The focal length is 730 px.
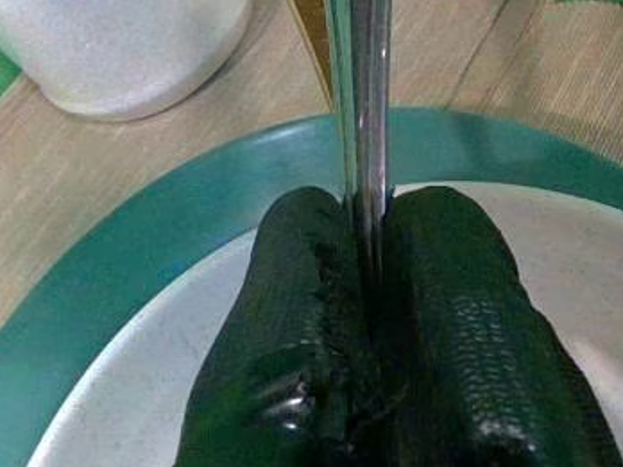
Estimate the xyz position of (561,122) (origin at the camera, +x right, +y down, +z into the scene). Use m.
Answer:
(0.076, -0.034, 0.218)

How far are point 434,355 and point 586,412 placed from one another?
0.013m

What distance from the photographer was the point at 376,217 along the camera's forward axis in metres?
0.092

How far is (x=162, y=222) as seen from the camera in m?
0.230

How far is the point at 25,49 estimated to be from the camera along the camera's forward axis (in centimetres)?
27.5

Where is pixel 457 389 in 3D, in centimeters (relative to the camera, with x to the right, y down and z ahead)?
(1.2, 1.3, 6.3)

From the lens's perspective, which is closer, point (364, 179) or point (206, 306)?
point (364, 179)

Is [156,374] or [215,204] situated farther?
[215,204]

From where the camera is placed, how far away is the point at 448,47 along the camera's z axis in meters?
0.250

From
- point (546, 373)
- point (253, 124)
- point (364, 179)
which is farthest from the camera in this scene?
point (253, 124)

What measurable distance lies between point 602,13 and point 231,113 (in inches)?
5.48

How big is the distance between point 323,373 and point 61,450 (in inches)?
4.44

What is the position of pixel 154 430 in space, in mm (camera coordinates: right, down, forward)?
(-35, 44, 169)

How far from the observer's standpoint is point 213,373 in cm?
6.8

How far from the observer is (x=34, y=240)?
29.2 centimetres

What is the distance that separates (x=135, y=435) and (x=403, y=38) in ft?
0.551

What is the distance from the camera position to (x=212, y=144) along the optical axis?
280 mm

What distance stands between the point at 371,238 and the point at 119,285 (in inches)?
6.00

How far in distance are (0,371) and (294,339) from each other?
0.613 feet

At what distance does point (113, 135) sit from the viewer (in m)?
0.305

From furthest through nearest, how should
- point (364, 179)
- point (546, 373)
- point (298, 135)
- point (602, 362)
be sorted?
point (298, 135), point (602, 362), point (364, 179), point (546, 373)

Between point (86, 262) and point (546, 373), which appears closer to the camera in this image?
point (546, 373)

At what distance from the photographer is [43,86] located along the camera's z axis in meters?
0.304
